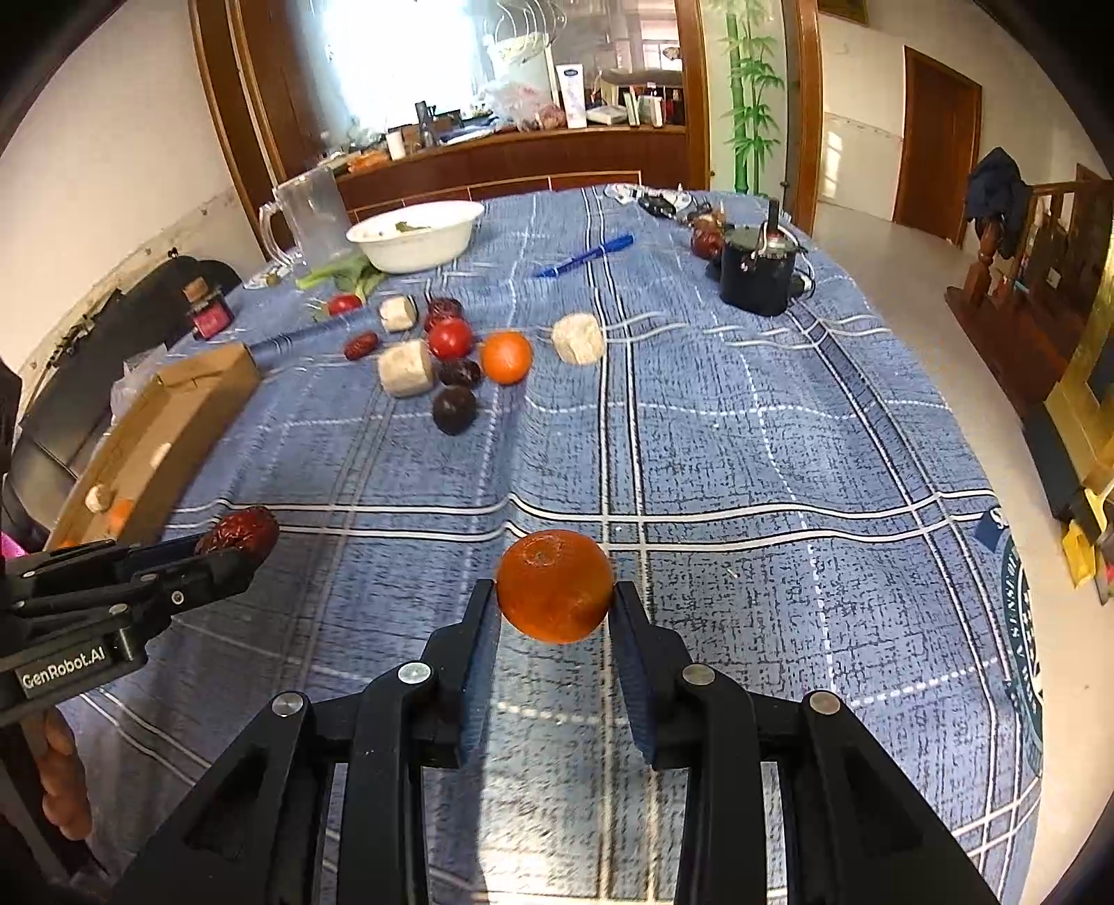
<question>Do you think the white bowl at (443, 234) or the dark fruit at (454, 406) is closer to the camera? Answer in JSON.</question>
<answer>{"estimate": "dark fruit"}</answer>
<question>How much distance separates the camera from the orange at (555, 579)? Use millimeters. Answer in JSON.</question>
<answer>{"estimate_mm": 110}</answer>
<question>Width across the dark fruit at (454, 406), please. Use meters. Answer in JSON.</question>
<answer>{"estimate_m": 0.026}</answer>
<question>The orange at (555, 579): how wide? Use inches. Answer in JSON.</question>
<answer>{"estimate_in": 1.3}</answer>
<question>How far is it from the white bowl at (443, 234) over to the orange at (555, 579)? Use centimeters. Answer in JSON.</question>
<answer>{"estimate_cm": 38.4}</answer>
